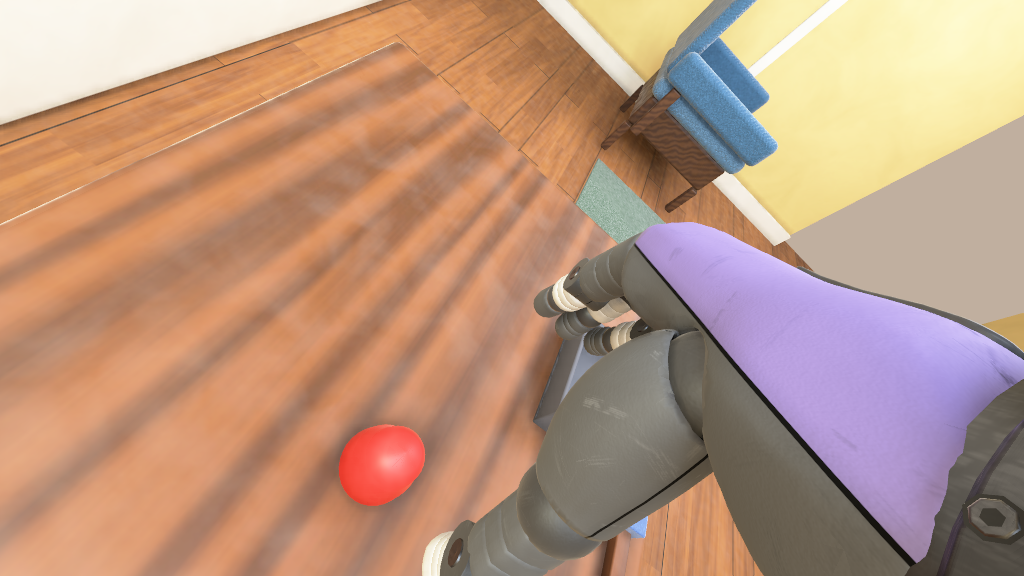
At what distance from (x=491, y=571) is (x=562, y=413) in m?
0.05

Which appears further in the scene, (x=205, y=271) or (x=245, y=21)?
(x=245, y=21)

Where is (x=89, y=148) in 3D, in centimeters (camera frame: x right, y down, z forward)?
(-106.5, -35.2, 106.6)

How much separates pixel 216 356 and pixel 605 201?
228.2 centimetres

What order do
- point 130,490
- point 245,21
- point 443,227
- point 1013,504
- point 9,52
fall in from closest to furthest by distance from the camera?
point 1013,504, point 130,490, point 443,227, point 9,52, point 245,21

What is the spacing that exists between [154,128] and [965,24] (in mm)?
4049

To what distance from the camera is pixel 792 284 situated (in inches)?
2.88

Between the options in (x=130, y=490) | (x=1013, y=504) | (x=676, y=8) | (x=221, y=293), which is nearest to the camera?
(x=1013, y=504)

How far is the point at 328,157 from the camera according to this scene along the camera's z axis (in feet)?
1.38

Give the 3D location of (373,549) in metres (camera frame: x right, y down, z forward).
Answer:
(-0.097, 0.183, 0.296)

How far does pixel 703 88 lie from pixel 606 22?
1345 mm

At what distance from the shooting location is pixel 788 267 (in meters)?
0.08

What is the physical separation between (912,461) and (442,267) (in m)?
0.41

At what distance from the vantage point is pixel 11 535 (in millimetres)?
212

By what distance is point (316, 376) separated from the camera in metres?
0.33

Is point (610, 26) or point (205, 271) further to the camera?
point (610, 26)

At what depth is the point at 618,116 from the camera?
3.06 m

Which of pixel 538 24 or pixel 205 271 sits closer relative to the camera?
pixel 205 271

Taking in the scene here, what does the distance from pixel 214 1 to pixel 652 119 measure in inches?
80.51

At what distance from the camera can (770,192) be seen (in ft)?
11.47

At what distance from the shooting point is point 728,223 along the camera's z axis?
3354 millimetres

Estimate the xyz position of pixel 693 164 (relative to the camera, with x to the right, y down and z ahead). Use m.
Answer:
(1.099, -0.747, 2.560)

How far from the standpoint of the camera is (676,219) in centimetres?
284.1
